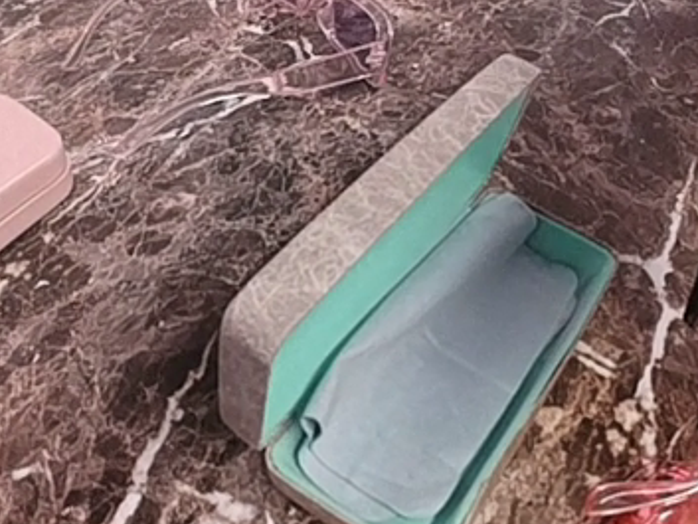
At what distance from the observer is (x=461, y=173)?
0.23 meters

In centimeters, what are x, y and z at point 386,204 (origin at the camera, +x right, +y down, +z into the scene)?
(1.0, -1.5, 18.1)

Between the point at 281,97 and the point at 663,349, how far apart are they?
0.736 feet

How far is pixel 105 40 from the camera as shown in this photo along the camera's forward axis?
0.38 metres

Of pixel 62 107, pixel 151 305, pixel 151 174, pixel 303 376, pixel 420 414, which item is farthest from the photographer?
pixel 62 107

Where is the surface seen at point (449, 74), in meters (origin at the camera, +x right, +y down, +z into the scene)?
(0.056, -0.109, 0.379)

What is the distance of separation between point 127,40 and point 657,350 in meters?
0.33

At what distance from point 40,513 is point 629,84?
0.40 metres

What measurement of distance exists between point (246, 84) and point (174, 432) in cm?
20.1

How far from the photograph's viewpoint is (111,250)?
0.27m

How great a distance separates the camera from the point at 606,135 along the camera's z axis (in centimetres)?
35.5

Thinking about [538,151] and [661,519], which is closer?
[661,519]

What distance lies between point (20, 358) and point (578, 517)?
209mm

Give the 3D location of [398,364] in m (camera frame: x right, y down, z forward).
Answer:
(0.017, 0.036, 0.236)

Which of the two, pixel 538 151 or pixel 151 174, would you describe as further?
pixel 538 151

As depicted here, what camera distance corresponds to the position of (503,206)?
0.27m

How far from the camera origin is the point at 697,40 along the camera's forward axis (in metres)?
0.46

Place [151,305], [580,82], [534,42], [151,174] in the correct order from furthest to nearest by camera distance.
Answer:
[534,42] > [580,82] > [151,174] > [151,305]

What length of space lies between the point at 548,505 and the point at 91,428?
159mm

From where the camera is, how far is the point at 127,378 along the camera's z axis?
0.23 meters

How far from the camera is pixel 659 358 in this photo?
25.7 centimetres

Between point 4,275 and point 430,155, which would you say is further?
point 4,275

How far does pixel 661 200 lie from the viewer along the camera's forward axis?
0.32 meters
